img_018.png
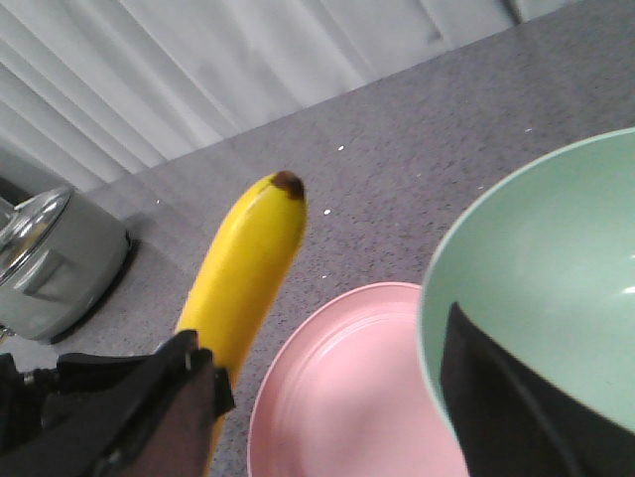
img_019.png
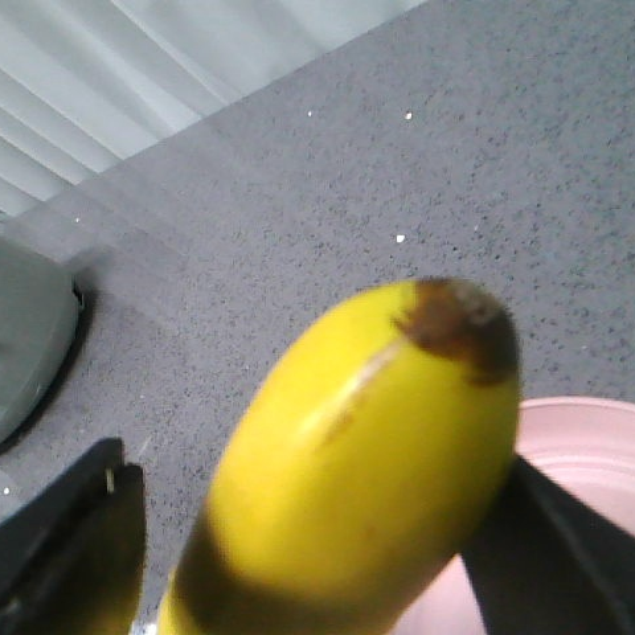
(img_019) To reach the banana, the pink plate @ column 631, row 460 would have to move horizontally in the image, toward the left.
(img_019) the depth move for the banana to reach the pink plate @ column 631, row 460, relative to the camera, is farther
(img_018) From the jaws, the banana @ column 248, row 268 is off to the left as seen in the photo.
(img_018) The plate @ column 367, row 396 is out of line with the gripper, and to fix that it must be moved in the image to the left.
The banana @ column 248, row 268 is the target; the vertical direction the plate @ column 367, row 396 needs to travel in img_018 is up.
